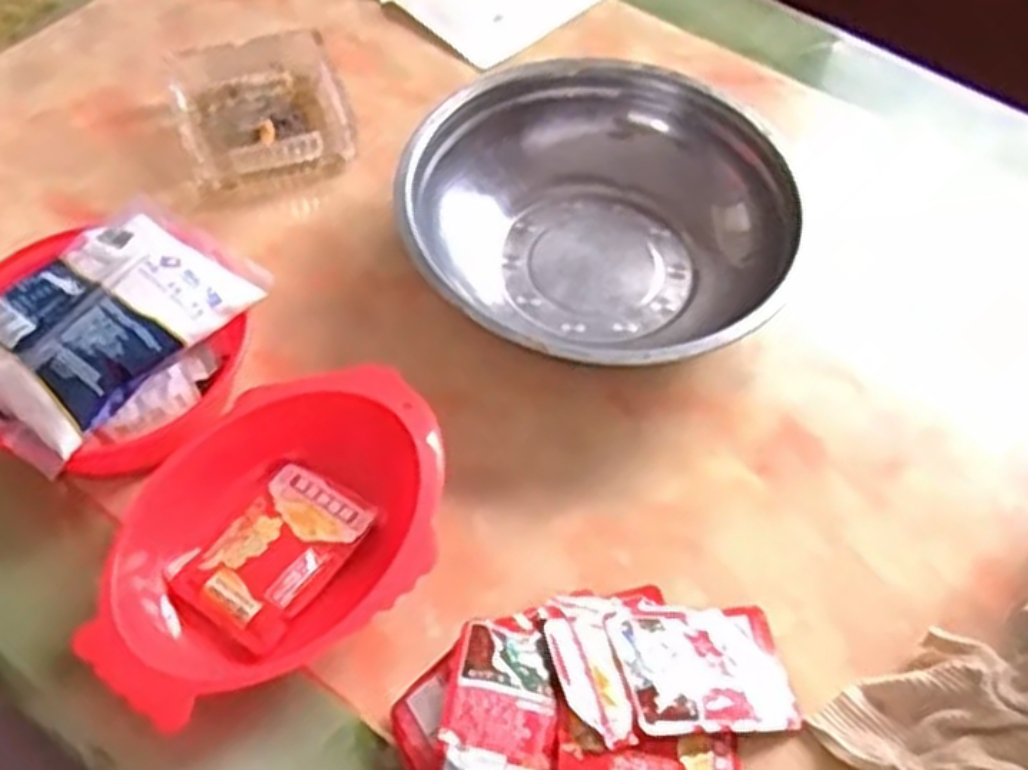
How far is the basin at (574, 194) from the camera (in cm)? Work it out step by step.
Opposite edges: (395, 210), (803, 210)
Real size ≈ 26.4 cm
Apparent size = 803 − 395 = 408 px
Focal length ≈ 1090 px
Depth = focal length × real size / apparent size = 1090 × 26.4 / 408 = 70.5 cm
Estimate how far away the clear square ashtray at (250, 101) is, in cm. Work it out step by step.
Opposite edges: (178, 132), (347, 100)
Real size ≈ 12.6 cm
Apparent size = √((347 − 178)² + (132 − 100)²) = 172 px
Depth = focal length × real size / apparent size = 1090 × 12.6 / 172 = 79.8 cm
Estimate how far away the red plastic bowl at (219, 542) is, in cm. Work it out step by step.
Opposite edges: (104, 682), (427, 405)
Real size ≈ 22.9 cm
Apparent size = √((427 − 104)² + (682 − 405)²) = 426 px
Depth = focal length × real size / apparent size = 1090 × 22.9 / 426 = 58.6 cm
